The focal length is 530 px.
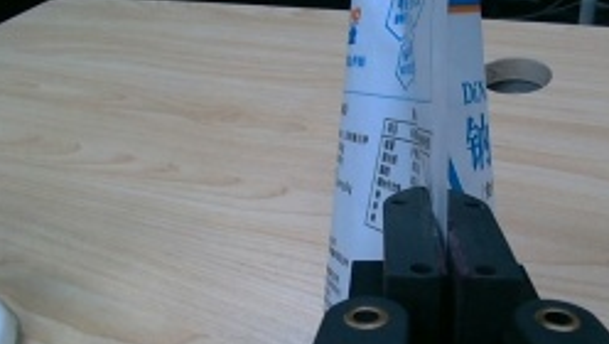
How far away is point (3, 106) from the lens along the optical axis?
459 mm

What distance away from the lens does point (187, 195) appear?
0.32 meters

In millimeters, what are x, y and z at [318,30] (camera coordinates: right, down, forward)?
(14, -117, 460)

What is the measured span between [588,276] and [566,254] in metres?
0.01

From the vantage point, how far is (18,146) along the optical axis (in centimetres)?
40.3

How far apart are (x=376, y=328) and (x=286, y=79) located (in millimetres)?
343

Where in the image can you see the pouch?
(408, 79)

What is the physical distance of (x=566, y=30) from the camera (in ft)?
1.24

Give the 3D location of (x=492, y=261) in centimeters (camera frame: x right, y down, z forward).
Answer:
(2.9, 1.4, 7.8)

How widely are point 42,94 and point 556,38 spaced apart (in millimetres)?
399

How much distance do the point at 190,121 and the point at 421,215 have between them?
0.30m

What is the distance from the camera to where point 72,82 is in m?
0.47

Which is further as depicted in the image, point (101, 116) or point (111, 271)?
point (101, 116)

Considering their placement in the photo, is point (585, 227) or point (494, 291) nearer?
point (494, 291)

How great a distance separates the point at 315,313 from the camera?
227mm

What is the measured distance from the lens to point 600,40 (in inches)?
14.06

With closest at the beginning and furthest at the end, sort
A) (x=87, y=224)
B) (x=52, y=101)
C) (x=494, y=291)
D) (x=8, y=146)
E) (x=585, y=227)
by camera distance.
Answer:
(x=494, y=291) → (x=585, y=227) → (x=87, y=224) → (x=8, y=146) → (x=52, y=101)

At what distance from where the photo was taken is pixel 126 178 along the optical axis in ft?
1.12
